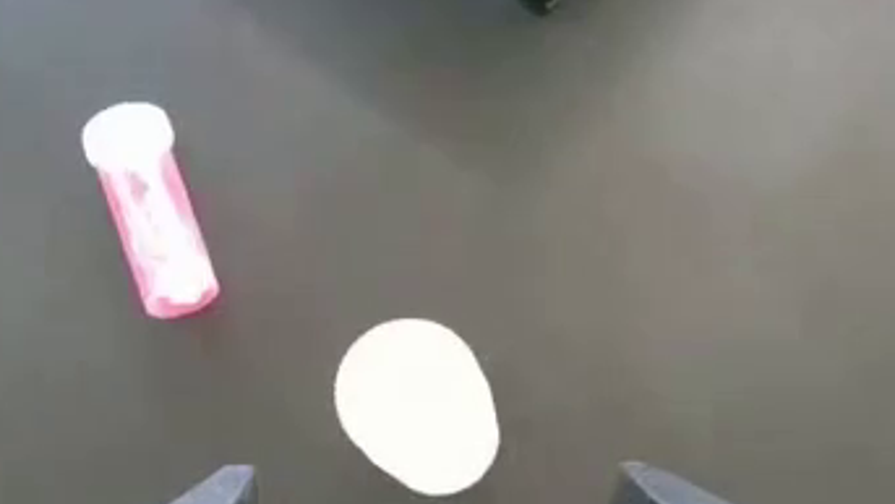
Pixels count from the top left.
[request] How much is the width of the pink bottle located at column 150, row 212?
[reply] 2.4 cm
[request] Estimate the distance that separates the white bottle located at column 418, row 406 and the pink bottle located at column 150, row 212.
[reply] 12.0 cm
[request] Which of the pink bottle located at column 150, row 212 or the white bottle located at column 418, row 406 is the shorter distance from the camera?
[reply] the white bottle
